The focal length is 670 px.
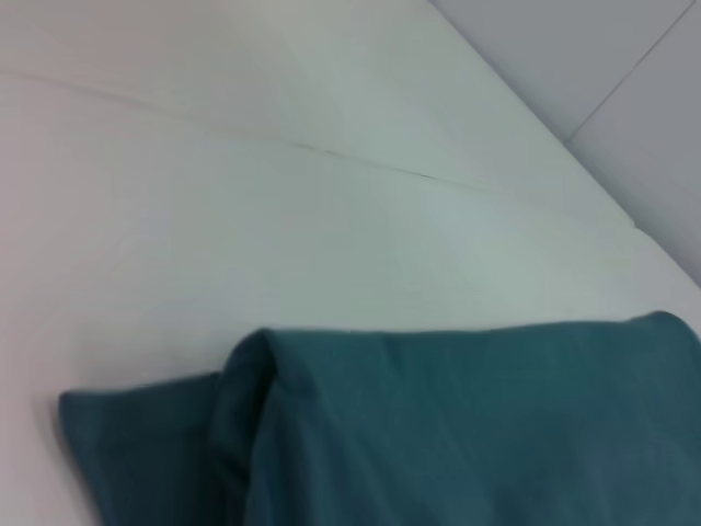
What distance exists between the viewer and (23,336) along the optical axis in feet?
0.813

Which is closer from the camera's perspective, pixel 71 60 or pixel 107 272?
pixel 107 272

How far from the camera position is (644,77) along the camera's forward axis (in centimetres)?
96.4

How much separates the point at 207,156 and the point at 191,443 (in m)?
0.210

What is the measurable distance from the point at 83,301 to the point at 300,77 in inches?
14.73

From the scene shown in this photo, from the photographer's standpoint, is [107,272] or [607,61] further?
[607,61]

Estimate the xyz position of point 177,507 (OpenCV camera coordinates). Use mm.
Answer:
(-57, 83, 233)

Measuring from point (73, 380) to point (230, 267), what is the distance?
0.114m

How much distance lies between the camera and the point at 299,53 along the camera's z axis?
2.091 ft

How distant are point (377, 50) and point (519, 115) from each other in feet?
0.958

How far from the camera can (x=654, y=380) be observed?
1.760 feet

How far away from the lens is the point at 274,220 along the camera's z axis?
15.81 inches

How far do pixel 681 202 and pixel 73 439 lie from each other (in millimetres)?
904

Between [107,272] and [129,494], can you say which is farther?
[107,272]

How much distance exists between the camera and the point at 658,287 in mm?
765

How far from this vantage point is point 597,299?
0.622 metres

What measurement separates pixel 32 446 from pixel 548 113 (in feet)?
3.267

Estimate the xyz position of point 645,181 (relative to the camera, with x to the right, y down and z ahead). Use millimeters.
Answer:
(431, -123, 960)

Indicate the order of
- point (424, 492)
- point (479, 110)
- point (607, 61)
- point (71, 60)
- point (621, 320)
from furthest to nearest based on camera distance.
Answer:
1. point (607, 61)
2. point (479, 110)
3. point (621, 320)
4. point (71, 60)
5. point (424, 492)

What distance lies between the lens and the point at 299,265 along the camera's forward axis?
0.382 metres

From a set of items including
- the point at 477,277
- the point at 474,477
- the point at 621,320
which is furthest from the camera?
the point at 621,320

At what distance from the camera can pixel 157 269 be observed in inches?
12.35

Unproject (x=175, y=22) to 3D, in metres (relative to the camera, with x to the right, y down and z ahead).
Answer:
(-0.130, -0.191, 0.524)
